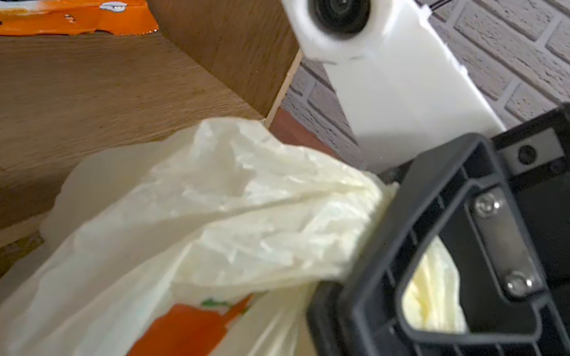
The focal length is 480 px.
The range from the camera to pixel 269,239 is 101 millimeters.
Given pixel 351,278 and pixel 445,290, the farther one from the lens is pixel 445,290.
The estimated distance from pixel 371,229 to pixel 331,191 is 13 millimeters.
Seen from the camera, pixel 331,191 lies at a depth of 114 millimeters.
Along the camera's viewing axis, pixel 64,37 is 337 millimeters out.
